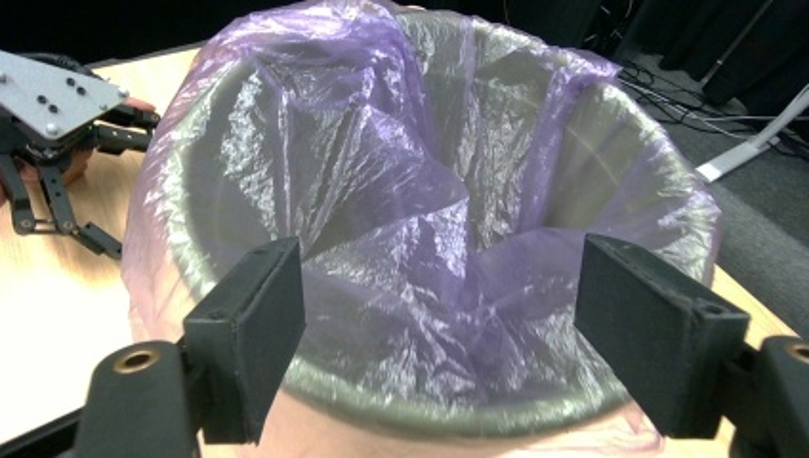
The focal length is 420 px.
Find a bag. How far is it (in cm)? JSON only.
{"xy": [430, 220], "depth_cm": 18.3}
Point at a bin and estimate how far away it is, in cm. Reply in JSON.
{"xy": [420, 405], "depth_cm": 11.7}
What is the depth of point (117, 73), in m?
0.47
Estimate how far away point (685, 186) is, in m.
0.17
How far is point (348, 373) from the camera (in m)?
0.12
